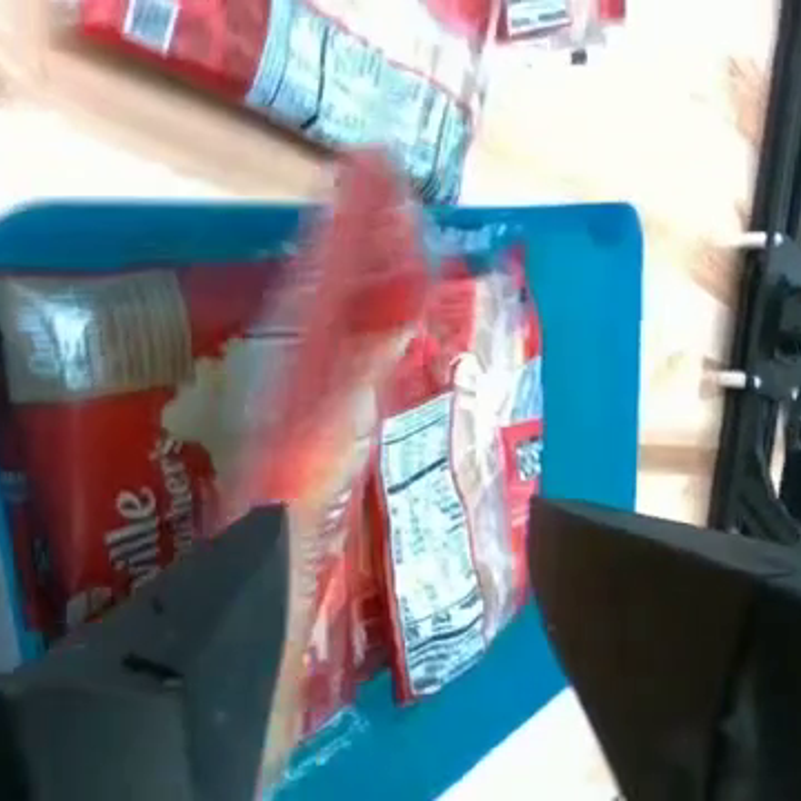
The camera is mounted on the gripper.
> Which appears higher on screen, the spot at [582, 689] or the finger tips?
the finger tips
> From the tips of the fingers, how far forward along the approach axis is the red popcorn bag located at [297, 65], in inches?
4.8
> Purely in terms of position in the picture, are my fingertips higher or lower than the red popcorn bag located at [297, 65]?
lower
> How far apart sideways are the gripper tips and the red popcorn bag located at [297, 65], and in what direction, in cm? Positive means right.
-2.3
